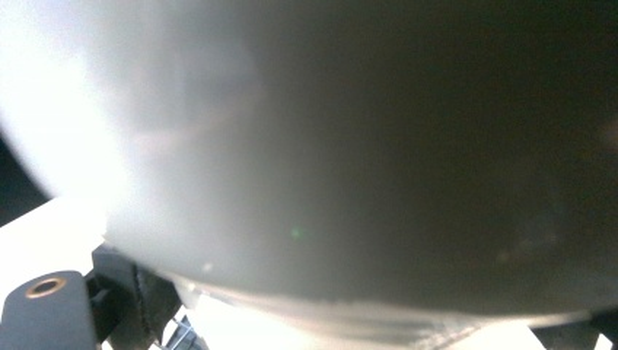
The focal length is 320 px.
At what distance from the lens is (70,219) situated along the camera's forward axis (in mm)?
436

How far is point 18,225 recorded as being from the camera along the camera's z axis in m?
0.423

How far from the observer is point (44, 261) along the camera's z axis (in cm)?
37.5
